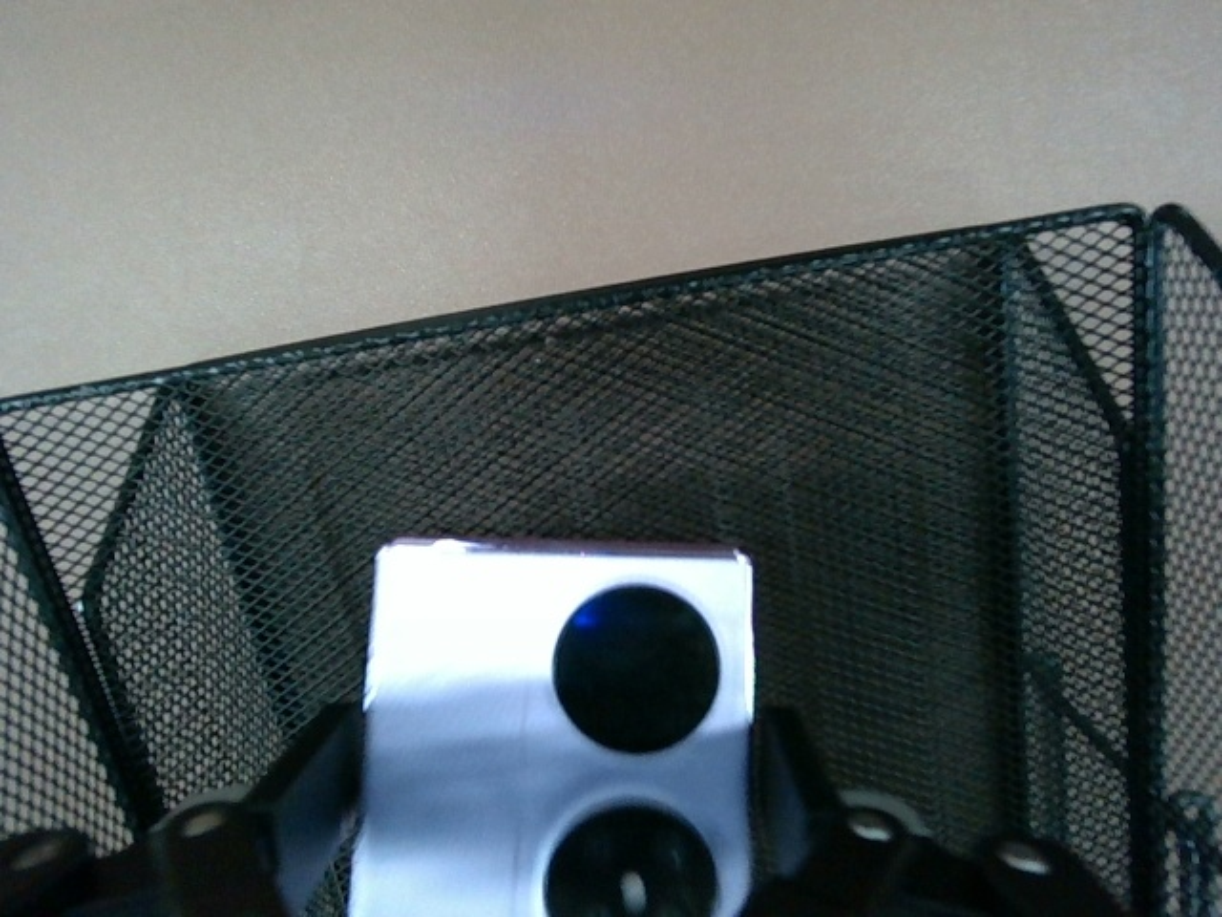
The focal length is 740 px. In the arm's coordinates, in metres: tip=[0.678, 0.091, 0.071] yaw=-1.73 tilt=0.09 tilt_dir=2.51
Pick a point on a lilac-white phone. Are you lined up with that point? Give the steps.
Lilac-white phone: at (560, 717)
Going straight down, the gripper lands at: (567, 730)
Offset right in the picture ≈ 0.002 m
Offset up in the picture ≈ 0.014 m
Picture right, in the arm's axes = (cos(yaw), sin(yaw)) = (cos(-1.73), sin(-1.73)) = (-0.159, -0.987)
Picture up, in the arm's axes = (-sin(yaw), cos(yaw)) = (0.987, -0.159)
Move = offset right × picture right + offset up × picture up = 0.002 × (-0.159, -0.987) + 0.014 × (0.987, -0.159) = (0.013, -0.004) m
Target = tip + move = (0.678, 0.091) + (0.013, -0.004) = (0.691, 0.087) m
Length of the move = √(0.013² + (-0.004)²) = 0.014 m
Lined up (within 0.02 m)? 0.014 < 0.02, so yes
